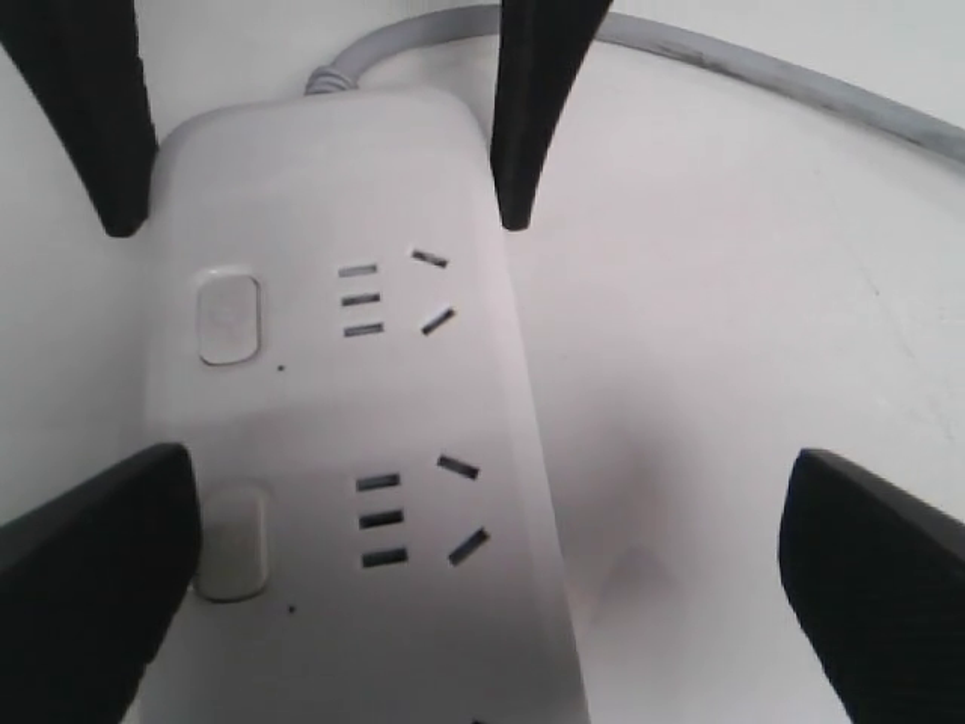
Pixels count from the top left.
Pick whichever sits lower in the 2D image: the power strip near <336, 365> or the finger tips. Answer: the finger tips
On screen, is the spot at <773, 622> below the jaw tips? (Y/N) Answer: Y
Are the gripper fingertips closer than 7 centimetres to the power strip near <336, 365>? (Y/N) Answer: Y
